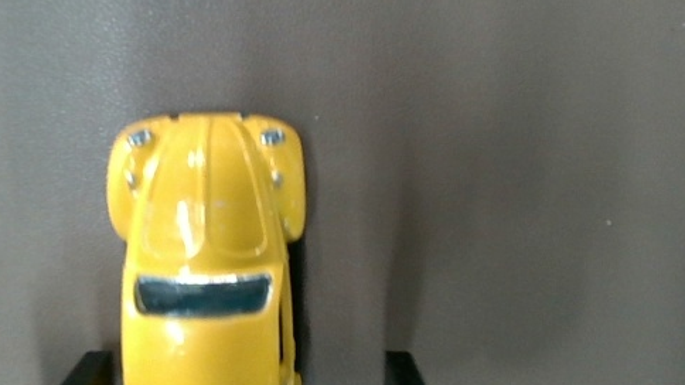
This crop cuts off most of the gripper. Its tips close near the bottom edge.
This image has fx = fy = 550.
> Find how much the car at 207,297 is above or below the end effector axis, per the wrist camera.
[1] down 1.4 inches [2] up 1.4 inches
[2]
